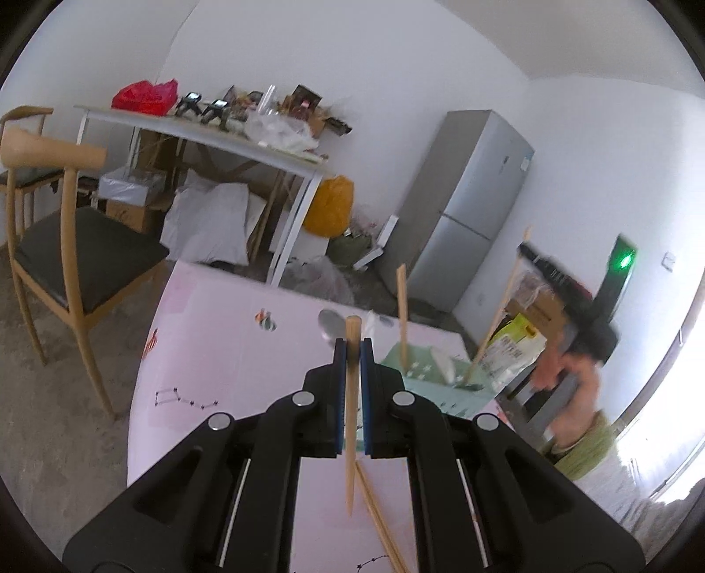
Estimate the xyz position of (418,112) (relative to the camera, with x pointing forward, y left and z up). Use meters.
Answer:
(1.966, -0.558, 1.447)

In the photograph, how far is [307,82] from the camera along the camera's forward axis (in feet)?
5.51

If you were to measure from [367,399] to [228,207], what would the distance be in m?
1.49

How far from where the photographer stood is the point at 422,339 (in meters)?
0.65

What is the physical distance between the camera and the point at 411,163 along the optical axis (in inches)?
85.74

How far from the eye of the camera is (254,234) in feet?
5.08

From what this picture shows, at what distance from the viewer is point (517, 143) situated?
161.2 cm

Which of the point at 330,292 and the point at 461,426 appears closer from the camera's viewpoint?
the point at 461,426

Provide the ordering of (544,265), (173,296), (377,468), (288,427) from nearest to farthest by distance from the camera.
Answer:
(288,427), (544,265), (377,468), (173,296)

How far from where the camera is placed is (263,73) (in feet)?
5.11

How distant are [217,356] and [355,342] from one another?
296 millimetres

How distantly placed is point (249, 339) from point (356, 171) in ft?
6.55

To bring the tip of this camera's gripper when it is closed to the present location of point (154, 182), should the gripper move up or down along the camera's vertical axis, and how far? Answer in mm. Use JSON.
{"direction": "up", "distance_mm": 501}

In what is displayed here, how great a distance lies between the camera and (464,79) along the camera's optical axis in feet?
6.07

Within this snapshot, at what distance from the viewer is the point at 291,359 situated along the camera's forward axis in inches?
15.94

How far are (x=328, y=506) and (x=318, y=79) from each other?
92.54 inches

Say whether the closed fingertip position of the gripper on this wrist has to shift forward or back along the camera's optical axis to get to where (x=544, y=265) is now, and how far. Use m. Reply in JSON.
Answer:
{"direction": "forward", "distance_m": 0.116}

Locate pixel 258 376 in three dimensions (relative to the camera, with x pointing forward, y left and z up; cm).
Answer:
(34.2, 13.2, -13.3)

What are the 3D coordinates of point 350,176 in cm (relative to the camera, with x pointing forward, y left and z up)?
(213.0, 2.6, 86.0)

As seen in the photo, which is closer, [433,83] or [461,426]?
[461,426]

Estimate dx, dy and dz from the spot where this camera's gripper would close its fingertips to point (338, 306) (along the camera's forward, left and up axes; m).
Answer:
(0.489, 0.035, -0.024)

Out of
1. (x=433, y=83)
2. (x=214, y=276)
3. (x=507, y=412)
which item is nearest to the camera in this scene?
(x=214, y=276)

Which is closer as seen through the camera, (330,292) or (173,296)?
(173,296)

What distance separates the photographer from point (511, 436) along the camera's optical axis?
0.06 meters

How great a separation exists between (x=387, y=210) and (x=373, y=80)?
1.16 meters

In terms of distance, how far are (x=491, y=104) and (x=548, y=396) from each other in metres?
2.80

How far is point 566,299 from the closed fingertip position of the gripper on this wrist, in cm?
23.2
